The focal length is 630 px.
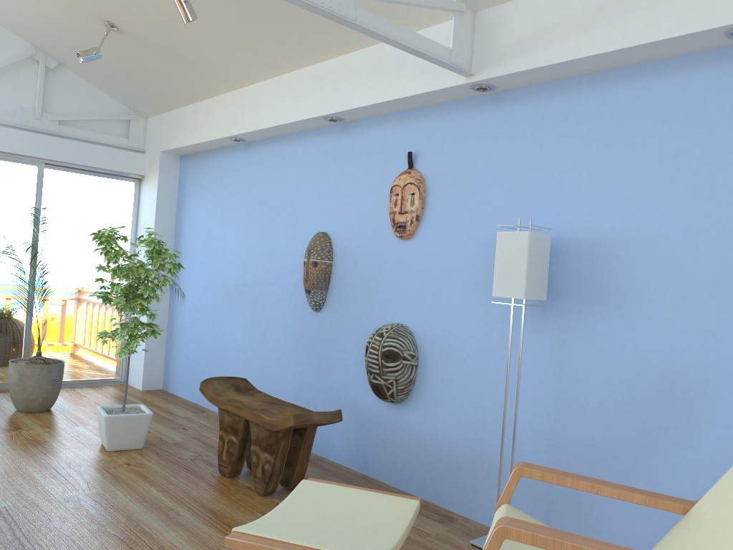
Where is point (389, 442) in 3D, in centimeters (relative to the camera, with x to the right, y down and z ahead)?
(13, 98, 371)

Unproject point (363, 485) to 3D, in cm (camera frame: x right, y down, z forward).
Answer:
(-1, 121, 364)

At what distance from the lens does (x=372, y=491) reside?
7.56 ft

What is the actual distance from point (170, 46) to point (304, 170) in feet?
4.40

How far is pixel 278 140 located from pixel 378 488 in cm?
260

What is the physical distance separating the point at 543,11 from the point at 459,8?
0.41 m

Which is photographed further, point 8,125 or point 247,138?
point 8,125

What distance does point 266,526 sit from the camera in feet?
6.39

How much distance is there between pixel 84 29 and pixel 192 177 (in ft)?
4.84

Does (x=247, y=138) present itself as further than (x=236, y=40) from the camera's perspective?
Yes

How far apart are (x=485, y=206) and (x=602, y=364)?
1.00 m

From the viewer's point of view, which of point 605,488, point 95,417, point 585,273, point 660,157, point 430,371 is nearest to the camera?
point 605,488

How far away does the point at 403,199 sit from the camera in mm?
3665

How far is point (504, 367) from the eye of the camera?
10.3ft

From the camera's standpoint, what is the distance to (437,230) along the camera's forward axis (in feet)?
11.6

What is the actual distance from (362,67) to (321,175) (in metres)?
0.84

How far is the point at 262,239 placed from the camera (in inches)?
191

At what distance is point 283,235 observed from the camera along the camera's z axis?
4639 millimetres

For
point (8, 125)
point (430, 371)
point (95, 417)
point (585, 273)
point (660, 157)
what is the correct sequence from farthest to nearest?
point (8, 125) → point (95, 417) → point (430, 371) → point (585, 273) → point (660, 157)

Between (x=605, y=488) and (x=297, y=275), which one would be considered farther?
(x=297, y=275)

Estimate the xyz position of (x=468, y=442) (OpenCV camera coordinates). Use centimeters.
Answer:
(53, 87, 329)

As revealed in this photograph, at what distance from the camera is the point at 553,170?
3011 mm

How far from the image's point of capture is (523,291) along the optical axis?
2.80 metres
